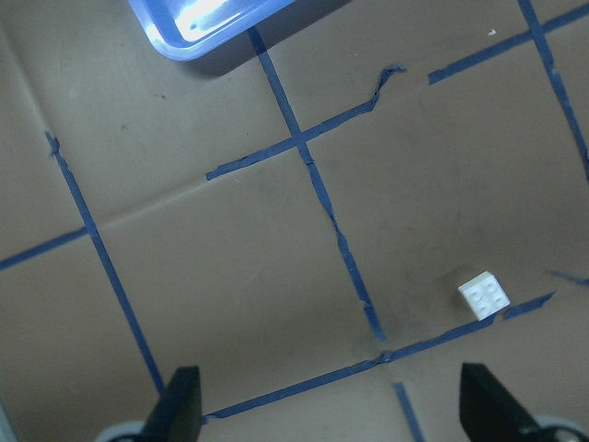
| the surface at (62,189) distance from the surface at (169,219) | 0.122 metres |
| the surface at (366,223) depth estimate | 0.419 metres |
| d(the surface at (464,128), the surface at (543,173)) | 0.085 metres |
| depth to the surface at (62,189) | 0.449 metres |
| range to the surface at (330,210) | 0.422 metres |
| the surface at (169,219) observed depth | 0.440 metres |
